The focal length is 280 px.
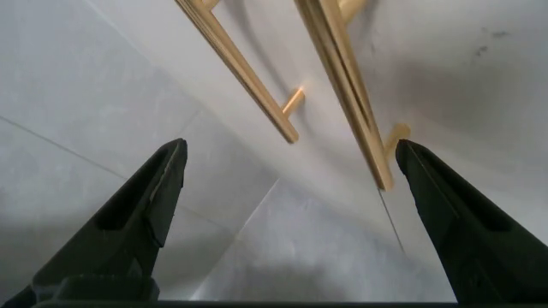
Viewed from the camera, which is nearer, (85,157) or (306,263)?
(85,157)

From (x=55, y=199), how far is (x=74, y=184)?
0.126 feet

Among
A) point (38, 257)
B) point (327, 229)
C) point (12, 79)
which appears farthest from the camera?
point (327, 229)

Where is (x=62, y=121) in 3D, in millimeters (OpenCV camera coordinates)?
(-323, -49, 422)

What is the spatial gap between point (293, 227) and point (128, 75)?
21.94 inches

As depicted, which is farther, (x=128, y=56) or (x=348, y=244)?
(x=348, y=244)

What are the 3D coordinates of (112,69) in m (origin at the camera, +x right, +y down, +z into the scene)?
(-0.254, -0.131, 0.434)

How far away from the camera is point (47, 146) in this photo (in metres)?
0.423

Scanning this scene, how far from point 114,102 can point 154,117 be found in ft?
0.230

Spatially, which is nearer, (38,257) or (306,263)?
(38,257)

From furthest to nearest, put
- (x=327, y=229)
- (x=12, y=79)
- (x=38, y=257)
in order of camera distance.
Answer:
(x=327, y=229) > (x=38, y=257) > (x=12, y=79)

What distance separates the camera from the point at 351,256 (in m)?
0.672

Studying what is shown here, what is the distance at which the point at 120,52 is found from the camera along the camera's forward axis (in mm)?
431

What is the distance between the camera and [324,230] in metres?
0.734

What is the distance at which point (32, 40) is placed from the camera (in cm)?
36.6

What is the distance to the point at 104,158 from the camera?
480 mm

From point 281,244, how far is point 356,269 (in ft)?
0.729

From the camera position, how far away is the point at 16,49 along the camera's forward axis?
0.360m

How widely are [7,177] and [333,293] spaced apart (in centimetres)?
66.7

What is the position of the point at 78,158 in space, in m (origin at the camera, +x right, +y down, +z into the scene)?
(-0.323, 0.009, 0.455)

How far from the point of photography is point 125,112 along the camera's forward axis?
1.546ft

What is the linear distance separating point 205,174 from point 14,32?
38.6 cm

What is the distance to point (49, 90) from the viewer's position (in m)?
0.397
